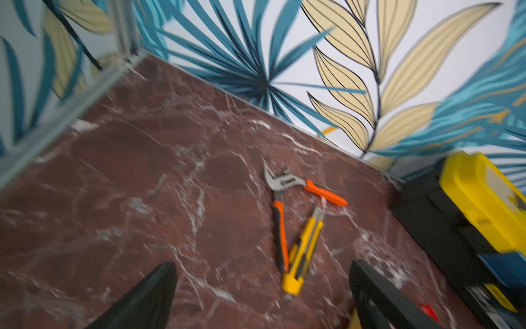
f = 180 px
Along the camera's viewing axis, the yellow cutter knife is 318 mm out.
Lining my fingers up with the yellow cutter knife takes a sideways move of 69 mm right.
